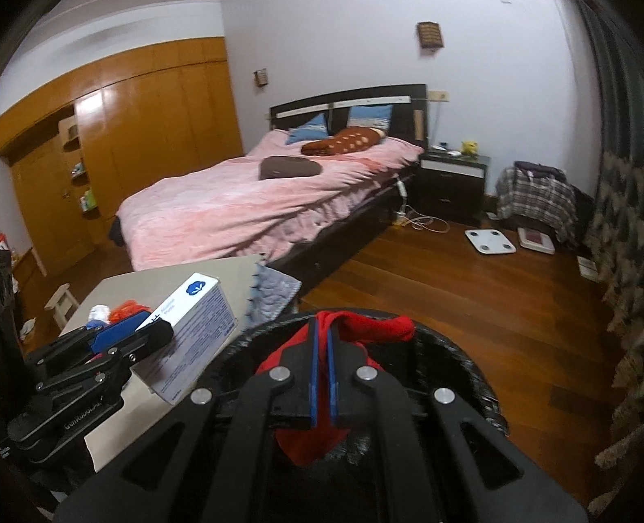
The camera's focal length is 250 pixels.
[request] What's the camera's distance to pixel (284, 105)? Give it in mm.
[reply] 2485
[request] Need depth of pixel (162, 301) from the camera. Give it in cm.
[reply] 44.4
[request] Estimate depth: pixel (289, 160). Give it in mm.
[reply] 1178
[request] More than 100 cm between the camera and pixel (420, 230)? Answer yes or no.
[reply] Yes.
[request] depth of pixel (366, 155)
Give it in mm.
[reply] 1436
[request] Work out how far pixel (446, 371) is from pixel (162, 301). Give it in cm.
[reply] 52.7
